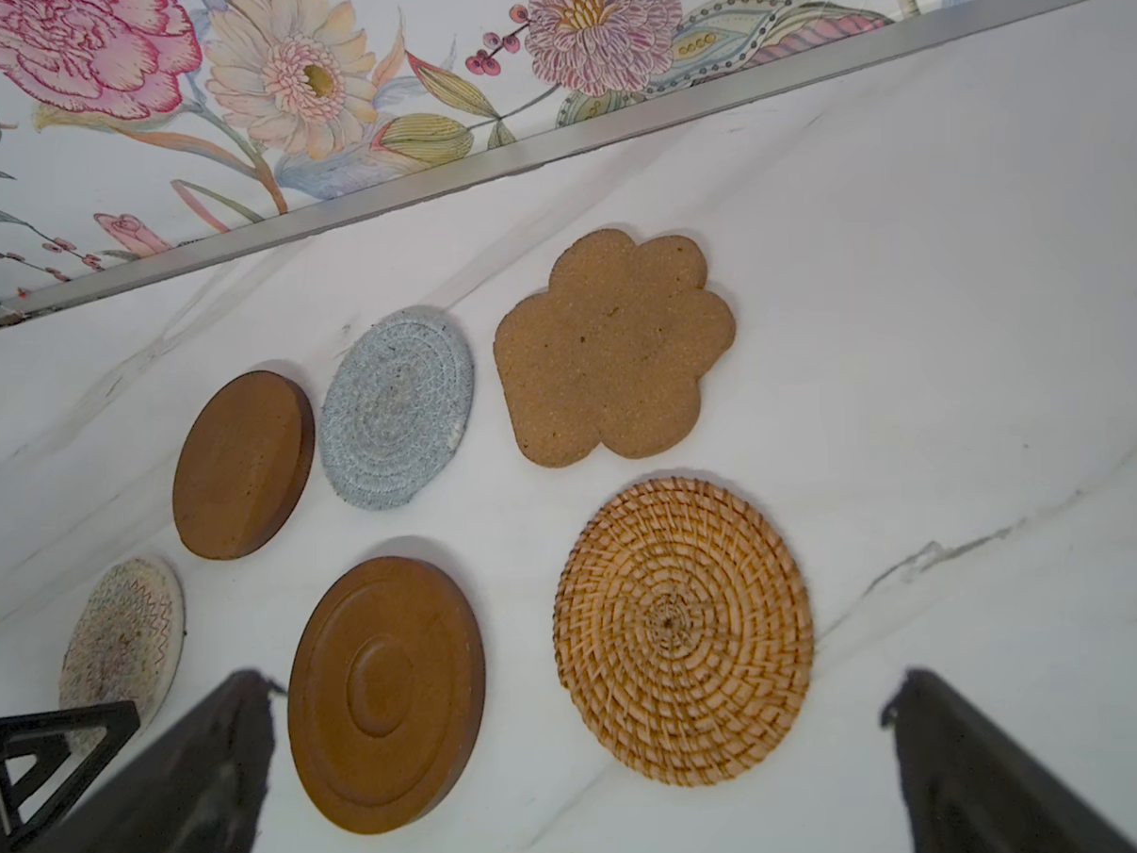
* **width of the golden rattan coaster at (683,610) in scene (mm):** 105
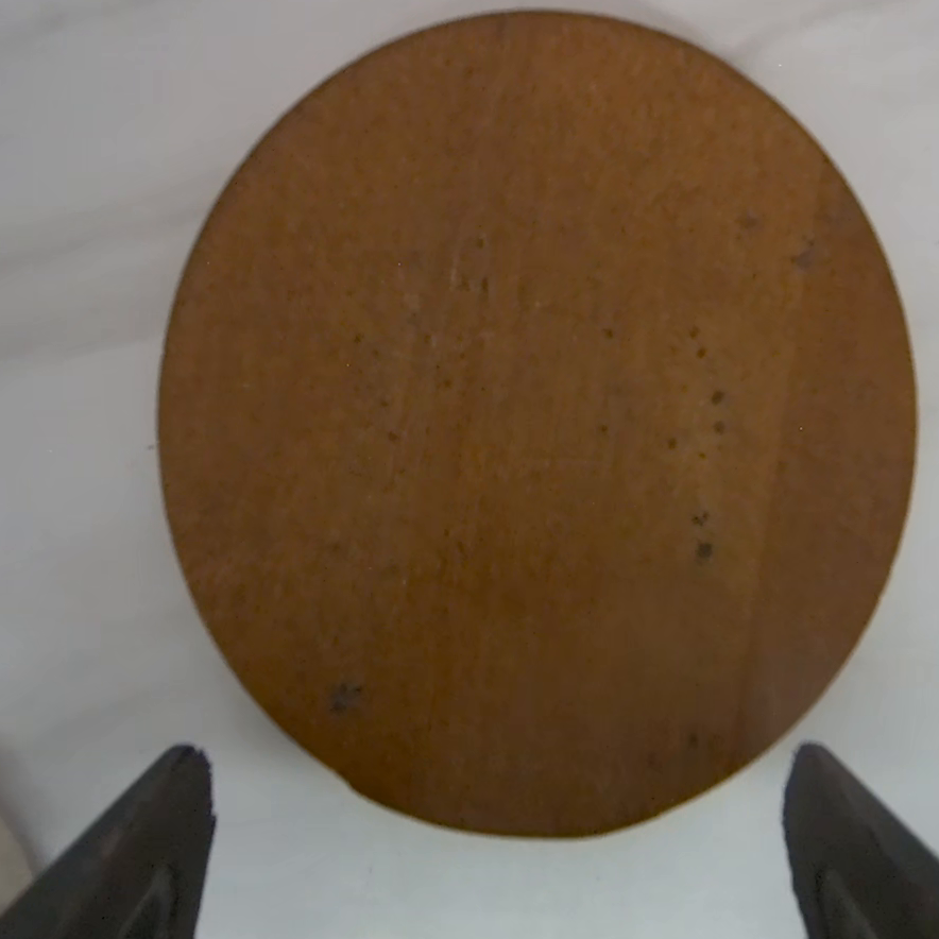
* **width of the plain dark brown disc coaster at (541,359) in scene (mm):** 106
